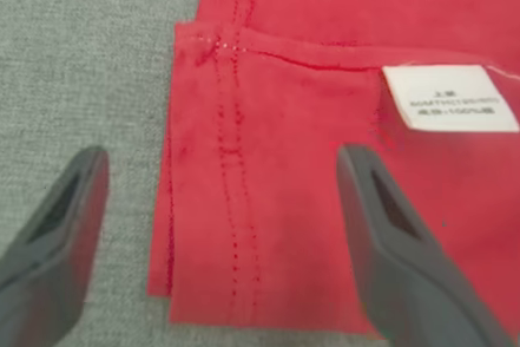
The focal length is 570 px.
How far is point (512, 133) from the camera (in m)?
0.153
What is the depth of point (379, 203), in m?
0.091
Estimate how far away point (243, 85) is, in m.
0.154
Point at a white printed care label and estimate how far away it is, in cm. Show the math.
Position in the image: (448, 100)
Endpoints: (394, 98), (502, 98)
Apparent span = 502 − 394 = 108 px
True span ≈ 3.0 cm
Distance = focal length × true span / apparent span = 570 × 3.0 / 108 = 15.8 cm
